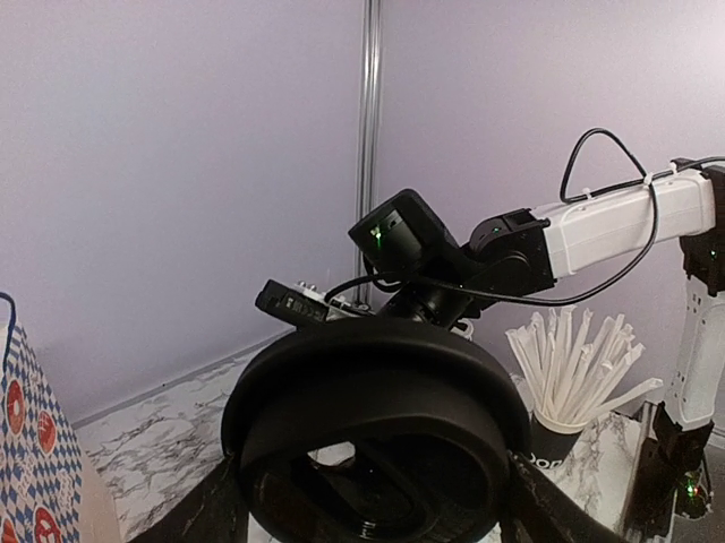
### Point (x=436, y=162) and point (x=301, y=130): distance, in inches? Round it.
11 inches

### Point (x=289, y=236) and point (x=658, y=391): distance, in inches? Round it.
32 inches

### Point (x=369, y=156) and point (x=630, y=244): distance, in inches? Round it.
27 inches

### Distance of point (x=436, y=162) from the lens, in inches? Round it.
31 inches

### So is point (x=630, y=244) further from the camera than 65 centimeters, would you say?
nope

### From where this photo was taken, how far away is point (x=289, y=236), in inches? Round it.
31 inches

